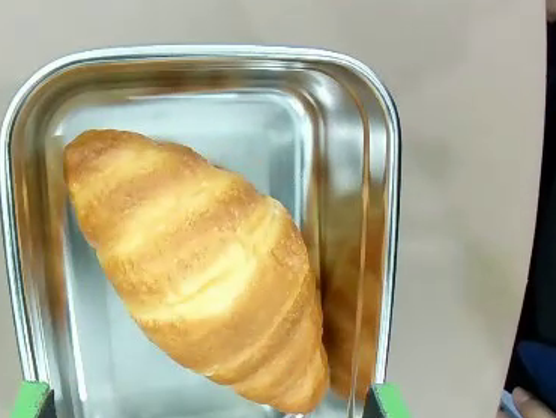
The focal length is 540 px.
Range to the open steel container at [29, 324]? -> roughly 155 millimetres
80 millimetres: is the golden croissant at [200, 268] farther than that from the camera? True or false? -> true
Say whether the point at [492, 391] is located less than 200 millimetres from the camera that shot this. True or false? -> false
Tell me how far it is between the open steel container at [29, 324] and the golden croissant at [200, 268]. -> roughly 58 millimetres
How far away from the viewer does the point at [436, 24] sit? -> roughly 239 millimetres
